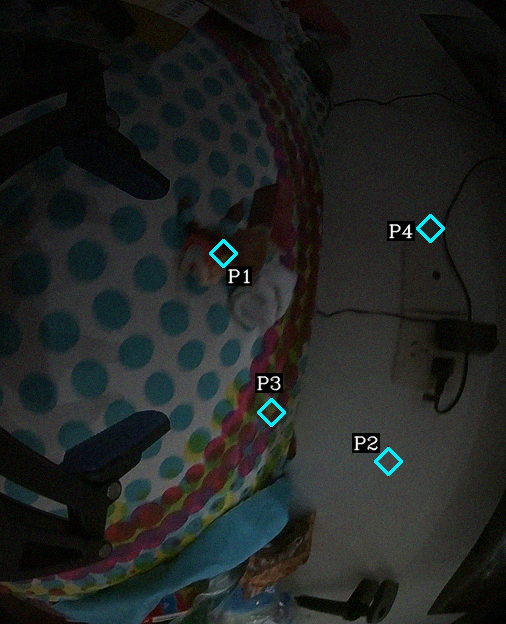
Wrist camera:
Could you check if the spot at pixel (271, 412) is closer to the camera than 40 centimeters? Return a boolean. true
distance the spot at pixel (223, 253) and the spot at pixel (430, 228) 26.5 centimeters
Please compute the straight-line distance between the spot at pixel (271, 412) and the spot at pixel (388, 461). 16.4 centimeters
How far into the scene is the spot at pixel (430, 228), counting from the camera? 24.5 centimeters
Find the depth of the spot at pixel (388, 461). 23.7 centimeters
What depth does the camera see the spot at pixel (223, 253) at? 15.6 centimeters
